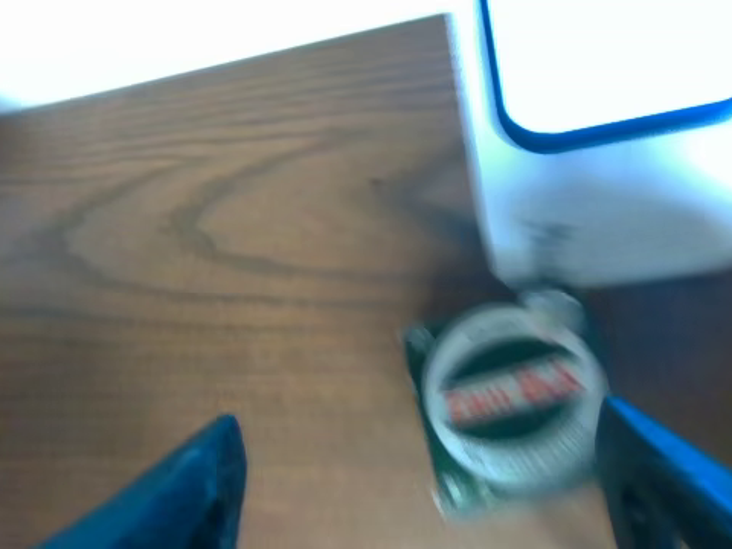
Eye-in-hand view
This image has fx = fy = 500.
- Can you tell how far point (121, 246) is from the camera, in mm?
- 273 mm, roughly.
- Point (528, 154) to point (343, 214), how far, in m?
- About 0.109 m, straight-line.
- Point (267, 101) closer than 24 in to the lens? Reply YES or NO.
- YES
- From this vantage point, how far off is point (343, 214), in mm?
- Roughly 234 mm from the viewpoint.
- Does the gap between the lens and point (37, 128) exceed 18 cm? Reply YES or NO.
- YES
